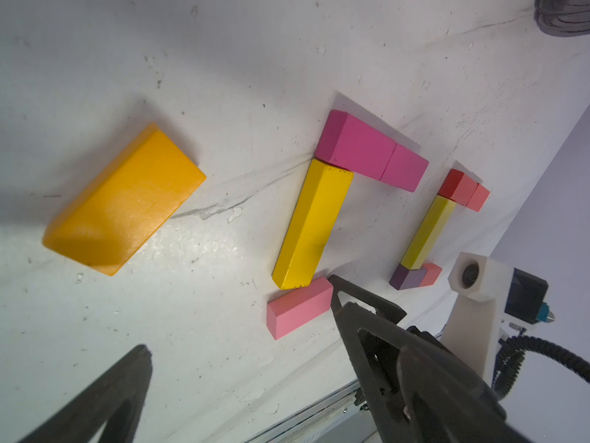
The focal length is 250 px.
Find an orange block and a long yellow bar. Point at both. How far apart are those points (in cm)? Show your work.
Orange block: pixel (144, 185), depth ≈ 10.2 cm
Long yellow bar: pixel (328, 180), depth ≈ 15.9 cm
Offset in the image plane ≈ 8.8 cm
Depth offset = 15.9 - 10.2 = 5.7 cm
Total distance = √(offset in the image plane² + depth offset²) = √(8.8² + 5.7²) = 10.5 cm
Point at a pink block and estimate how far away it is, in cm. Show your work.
Position in the image: (304, 303)
Edge pixels: (267, 324), (332, 287)
Size in pixels = √((332 - 267)² + (324 - 287)²) = 75 px
Actual size ≈ 6.4 cm
Depth = focal length · actual size / size in pixels = 250 · 6.4 / 75 = 21.3 cm
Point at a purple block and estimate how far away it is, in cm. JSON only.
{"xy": [407, 279], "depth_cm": 30.9}
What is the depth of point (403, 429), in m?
0.15
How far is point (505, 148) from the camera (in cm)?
34.2
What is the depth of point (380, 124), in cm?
18.2
